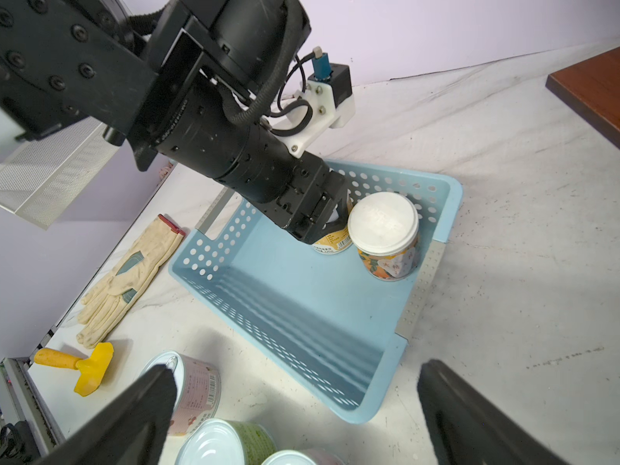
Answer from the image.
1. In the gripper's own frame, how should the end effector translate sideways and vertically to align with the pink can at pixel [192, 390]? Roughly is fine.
11cm left, 18cm down
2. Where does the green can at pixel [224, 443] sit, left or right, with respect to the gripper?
left
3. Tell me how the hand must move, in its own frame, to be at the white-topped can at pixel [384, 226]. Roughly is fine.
8cm right, 2cm down, 16cm forward
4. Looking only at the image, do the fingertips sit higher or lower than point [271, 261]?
lower
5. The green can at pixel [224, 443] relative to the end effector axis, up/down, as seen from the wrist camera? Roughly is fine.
17cm down
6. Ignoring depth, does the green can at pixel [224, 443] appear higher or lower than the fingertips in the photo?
lower
